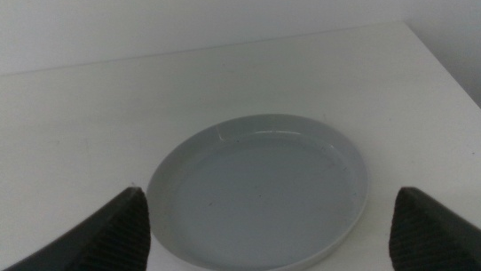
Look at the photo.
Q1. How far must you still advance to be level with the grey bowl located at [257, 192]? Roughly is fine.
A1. The gripper's remaining advance to be level with the grey bowl located at [257, 192] is 0.20 meters.

